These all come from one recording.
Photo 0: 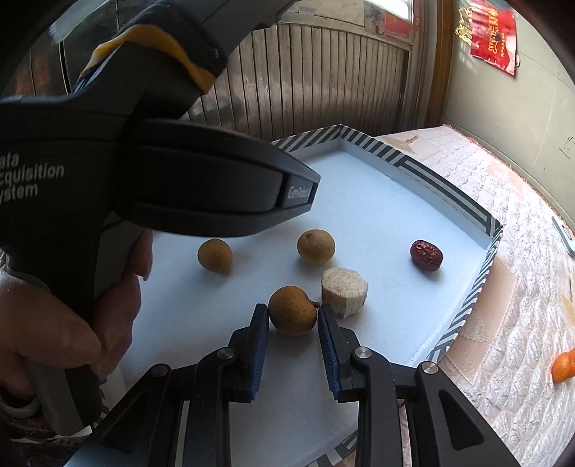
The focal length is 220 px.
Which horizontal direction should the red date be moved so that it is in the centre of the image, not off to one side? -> left
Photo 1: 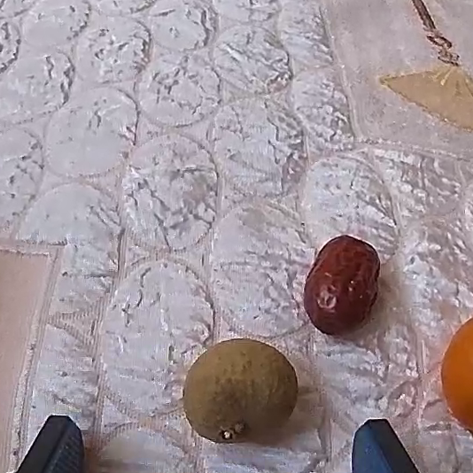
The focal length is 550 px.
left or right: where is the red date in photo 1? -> right
